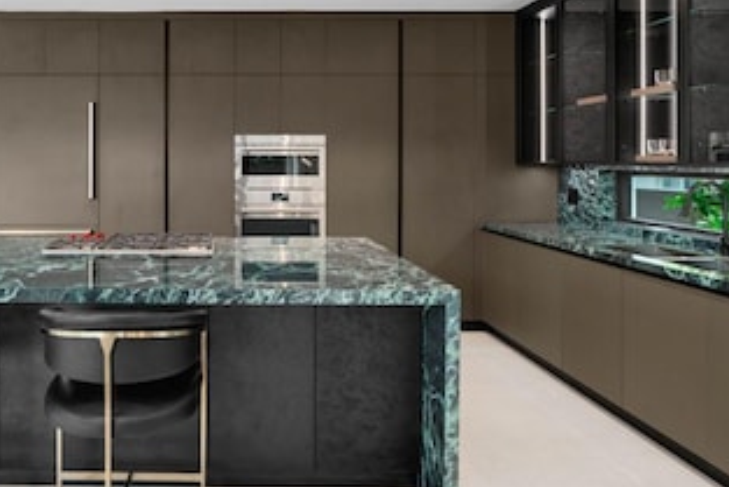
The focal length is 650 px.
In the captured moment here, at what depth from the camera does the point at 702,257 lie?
357 centimetres

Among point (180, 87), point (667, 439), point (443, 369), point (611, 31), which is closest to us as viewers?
point (443, 369)

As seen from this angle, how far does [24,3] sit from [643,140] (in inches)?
171

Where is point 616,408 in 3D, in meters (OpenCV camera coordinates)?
(1.29, 0.84, 3.80)

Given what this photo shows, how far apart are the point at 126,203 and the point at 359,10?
241cm

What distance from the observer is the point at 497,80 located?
5283 millimetres

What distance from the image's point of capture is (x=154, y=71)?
4.88 metres

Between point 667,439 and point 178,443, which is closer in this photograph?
point 178,443

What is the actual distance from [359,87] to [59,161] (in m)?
2.47

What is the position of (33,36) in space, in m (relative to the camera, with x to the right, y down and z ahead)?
(-2.62, -1.64, 4.72)

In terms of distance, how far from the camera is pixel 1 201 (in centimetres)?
489

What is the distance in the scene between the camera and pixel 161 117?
4949 millimetres

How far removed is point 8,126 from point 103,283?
3323mm

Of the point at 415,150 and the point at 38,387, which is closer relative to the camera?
the point at 38,387

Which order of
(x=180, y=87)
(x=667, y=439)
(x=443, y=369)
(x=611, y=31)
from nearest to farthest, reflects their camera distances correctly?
(x=443, y=369)
(x=667, y=439)
(x=611, y=31)
(x=180, y=87)

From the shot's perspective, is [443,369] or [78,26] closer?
[443,369]

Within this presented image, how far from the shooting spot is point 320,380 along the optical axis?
2.78m

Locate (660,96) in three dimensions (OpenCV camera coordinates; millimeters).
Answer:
(1597, -830, 3727)

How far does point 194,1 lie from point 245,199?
1.58 m

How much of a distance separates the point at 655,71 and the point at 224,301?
2.84 meters

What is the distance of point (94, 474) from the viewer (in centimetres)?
263

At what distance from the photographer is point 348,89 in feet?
16.8

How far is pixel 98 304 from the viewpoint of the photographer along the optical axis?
220 cm
